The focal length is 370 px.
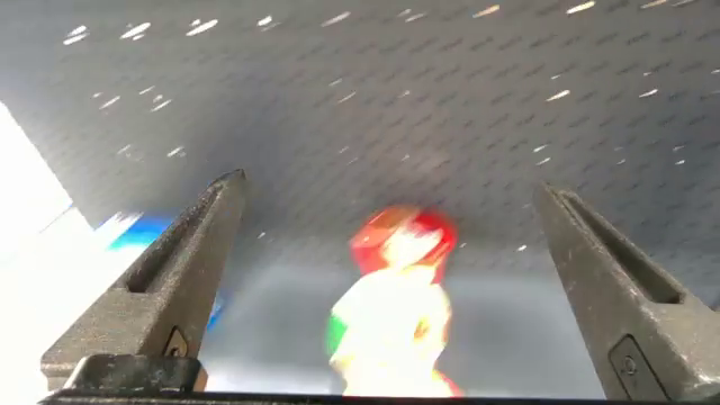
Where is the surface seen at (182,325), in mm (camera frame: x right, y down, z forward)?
(-40, 26, 82)

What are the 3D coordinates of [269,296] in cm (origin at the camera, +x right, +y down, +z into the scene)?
(-11.7, 11.4, 47.3)

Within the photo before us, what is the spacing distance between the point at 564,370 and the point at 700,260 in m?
0.205

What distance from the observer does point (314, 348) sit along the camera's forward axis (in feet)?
1.356

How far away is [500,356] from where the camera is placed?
1.289 ft

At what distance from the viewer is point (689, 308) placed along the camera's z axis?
0.073 meters

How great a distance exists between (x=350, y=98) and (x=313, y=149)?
2.96 inches

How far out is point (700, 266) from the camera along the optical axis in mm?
414

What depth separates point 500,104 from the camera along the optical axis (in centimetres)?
34.8

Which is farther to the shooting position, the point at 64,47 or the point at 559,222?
the point at 64,47

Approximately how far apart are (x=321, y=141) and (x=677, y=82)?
328mm

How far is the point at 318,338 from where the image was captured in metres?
0.423

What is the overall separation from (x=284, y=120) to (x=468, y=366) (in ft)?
1.079

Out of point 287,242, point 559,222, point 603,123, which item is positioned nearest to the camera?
point 559,222

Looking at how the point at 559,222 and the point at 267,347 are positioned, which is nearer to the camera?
the point at 559,222

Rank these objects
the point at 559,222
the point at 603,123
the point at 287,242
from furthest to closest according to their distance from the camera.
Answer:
the point at 287,242, the point at 603,123, the point at 559,222

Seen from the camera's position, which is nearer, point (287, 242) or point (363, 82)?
point (363, 82)

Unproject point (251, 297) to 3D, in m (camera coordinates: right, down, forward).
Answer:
(-0.140, 0.116, 0.473)

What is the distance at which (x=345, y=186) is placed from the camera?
1.441ft

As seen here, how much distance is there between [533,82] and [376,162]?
0.173m

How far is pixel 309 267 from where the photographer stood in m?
0.505

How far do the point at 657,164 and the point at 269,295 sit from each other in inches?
17.69

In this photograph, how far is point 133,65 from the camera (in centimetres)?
39.1
